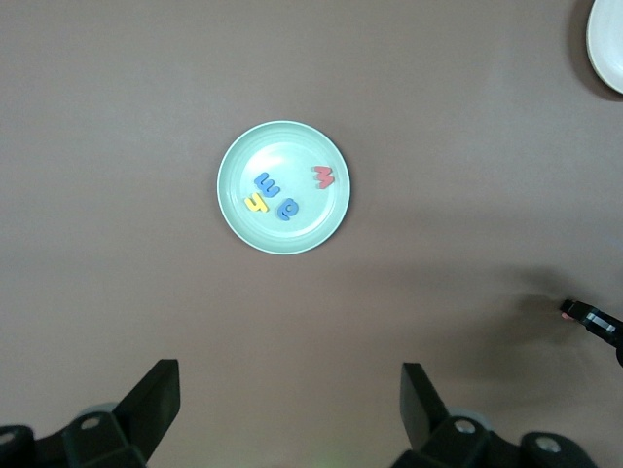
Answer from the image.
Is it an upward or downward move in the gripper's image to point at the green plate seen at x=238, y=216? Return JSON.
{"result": "up"}
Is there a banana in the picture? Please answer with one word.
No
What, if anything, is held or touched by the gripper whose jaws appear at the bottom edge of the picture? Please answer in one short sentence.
The gripper is not holding or touching anything.
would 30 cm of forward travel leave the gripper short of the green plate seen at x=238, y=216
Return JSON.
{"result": true}
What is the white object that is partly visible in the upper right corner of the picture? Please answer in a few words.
Part of a white plate
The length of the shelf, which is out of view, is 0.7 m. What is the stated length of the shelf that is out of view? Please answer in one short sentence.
The stated length of the shelf is 0.7 m.
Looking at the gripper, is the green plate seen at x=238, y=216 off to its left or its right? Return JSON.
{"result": "left"}
